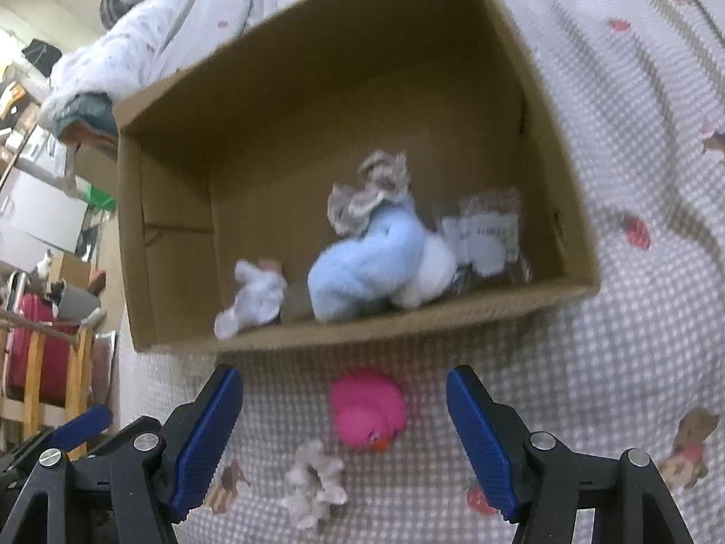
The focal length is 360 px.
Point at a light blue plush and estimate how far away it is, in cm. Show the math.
Location: (350, 282)
Edges: (313, 311), (421, 223)
Size in the image = √((421 - 313)² + (311 - 223)²) = 139 px
Actual size ≈ 7.3 cm
Depth = focal length × actual size / size in the image = 360 × 7.3 / 139 = 18.9 cm
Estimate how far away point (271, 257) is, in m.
0.290
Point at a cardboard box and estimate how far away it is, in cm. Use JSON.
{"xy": [408, 58], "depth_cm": 22.3}
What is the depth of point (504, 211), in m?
0.207
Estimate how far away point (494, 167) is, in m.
0.211
